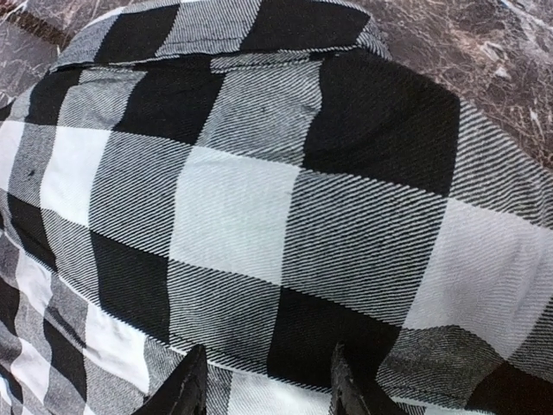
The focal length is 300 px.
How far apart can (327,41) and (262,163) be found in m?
0.041

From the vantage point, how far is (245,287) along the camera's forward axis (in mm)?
91

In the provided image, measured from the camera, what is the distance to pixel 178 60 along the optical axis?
0.101 meters

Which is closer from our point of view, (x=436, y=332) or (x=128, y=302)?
(x=436, y=332)

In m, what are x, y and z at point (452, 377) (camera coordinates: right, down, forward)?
(0.062, 0.057, 0.075)

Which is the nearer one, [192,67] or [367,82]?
[367,82]

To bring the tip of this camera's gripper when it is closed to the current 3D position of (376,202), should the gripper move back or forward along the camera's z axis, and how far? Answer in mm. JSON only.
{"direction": "back", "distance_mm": 27}

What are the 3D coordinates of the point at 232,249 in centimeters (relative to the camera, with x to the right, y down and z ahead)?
(-1.1, 1.3, 8.9)

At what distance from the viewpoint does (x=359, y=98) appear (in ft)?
0.225

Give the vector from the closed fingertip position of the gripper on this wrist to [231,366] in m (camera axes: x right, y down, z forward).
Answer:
(-0.014, 0.007, 0.006)

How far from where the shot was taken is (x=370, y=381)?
2.64 inches

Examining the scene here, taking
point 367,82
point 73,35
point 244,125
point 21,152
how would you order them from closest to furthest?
point 367,82, point 244,125, point 21,152, point 73,35

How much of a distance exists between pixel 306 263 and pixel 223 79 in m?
0.067

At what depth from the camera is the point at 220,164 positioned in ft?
0.291

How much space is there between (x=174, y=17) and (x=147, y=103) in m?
0.039

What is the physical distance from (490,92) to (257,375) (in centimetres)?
13.6

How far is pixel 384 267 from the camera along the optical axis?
0.070 metres

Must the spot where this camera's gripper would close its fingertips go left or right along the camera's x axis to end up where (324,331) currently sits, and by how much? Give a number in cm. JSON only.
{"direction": "right", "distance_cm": 1.7}

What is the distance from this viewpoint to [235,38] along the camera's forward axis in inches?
3.51

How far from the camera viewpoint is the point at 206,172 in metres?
0.090

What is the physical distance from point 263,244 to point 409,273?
0.042 metres

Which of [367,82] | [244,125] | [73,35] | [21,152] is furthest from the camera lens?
[73,35]

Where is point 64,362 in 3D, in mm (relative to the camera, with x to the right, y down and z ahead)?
(-116, 88, 125)

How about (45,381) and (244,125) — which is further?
(45,381)

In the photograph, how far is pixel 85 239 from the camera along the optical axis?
106 mm

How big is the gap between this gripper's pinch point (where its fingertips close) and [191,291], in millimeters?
36

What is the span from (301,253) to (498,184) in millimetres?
54
